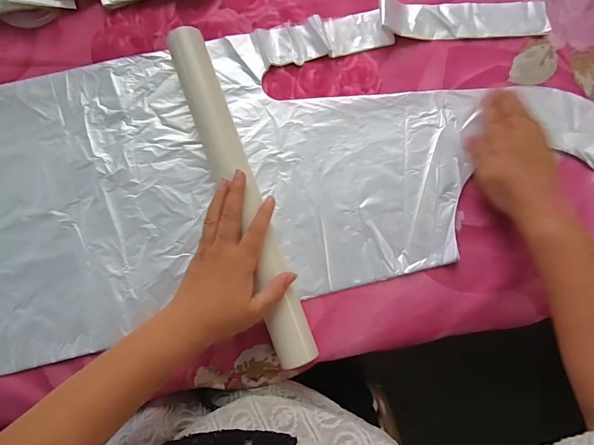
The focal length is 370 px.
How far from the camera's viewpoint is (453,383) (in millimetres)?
855

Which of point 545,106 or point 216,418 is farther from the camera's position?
point 545,106

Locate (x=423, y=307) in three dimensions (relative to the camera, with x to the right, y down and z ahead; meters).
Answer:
(0.134, 0.090, 0.394)

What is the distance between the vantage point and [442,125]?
41.4 cm

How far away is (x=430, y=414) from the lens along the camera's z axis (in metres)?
0.87

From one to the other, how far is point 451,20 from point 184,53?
1.001 ft

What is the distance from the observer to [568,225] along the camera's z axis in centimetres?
34.0

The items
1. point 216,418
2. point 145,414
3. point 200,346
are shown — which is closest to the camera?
point 200,346

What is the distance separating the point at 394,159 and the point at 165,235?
26.3cm

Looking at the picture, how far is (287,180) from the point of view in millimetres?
409

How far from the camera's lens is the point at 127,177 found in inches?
16.03

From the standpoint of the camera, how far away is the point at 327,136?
0.41 m

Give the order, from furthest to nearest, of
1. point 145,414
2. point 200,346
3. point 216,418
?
point 145,414, point 216,418, point 200,346

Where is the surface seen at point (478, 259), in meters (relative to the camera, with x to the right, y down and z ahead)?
(0.196, 0.040, 0.402)

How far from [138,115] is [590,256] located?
466mm

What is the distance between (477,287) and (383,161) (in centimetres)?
16.9

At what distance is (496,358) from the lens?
80.4 cm

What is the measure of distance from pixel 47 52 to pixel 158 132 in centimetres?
15.4

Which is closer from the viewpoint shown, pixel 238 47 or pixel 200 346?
pixel 200 346

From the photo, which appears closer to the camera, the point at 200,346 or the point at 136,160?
the point at 200,346

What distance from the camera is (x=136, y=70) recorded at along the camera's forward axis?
41.5 cm

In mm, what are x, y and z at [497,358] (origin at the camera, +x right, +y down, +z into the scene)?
(433, 294, 802)

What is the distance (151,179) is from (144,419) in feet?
0.82
